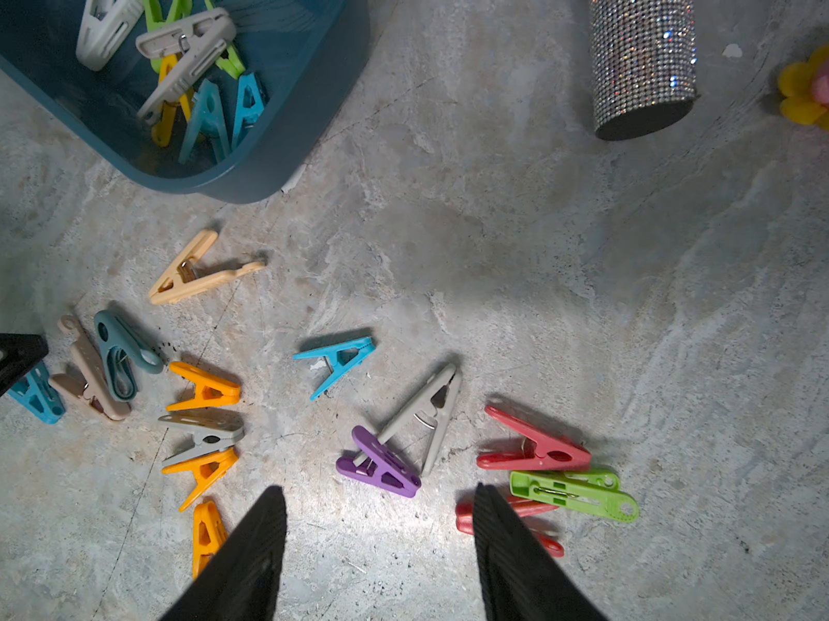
After mirroring the image left-to-right, is the green peg near <587, 492> on the right or left side?
(a) right
(b) left
Answer:
(b) left
Without any mirroring error, which side of the gripper does the green peg near <587, 492> show up on in the camera image, left or right?
(a) right
(b) left
Answer:
(a) right
